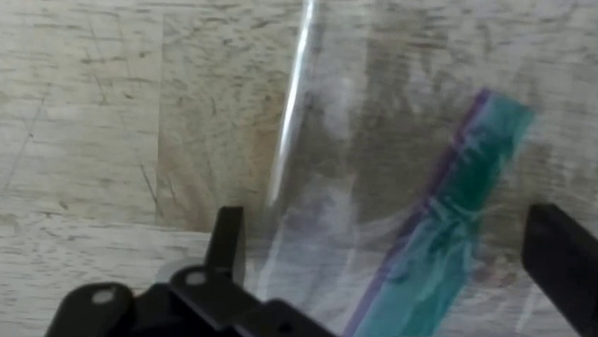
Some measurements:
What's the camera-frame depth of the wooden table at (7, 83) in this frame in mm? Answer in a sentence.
The wooden table at (7, 83) is at a depth of 146mm.
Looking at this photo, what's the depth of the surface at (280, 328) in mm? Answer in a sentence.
The z-distance from the camera to the surface at (280, 328) is 91mm.
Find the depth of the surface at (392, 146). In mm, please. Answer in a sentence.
The depth of the surface at (392, 146) is 151mm.
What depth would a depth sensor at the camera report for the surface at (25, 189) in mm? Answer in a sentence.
The depth of the surface at (25, 189) is 155mm.
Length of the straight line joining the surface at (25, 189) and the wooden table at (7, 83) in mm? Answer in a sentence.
The real-world distance between the surface at (25, 189) and the wooden table at (7, 83) is approximately 32mm.
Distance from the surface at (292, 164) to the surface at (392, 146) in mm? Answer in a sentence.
Between the surface at (392, 146) and the surface at (292, 164), the distance is 29mm.
